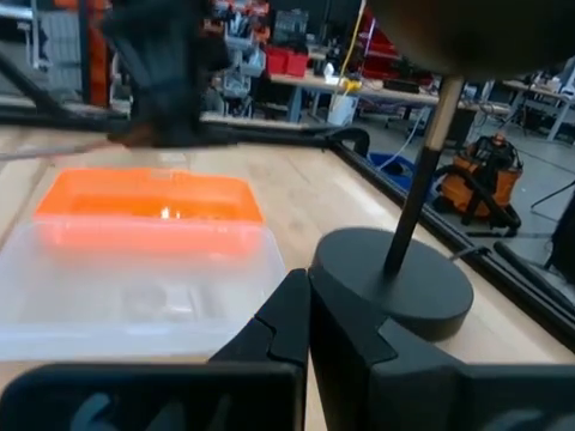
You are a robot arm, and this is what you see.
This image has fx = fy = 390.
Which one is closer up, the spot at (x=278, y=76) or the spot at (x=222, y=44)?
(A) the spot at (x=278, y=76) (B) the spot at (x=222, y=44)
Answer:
B
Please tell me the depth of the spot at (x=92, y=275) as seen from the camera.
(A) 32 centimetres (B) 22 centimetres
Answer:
A
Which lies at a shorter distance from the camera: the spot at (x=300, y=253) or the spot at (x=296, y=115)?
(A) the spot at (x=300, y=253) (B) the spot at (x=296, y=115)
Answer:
A
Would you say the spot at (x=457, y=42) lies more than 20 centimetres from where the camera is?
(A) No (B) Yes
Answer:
B
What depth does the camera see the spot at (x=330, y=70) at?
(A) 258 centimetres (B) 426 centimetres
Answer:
A
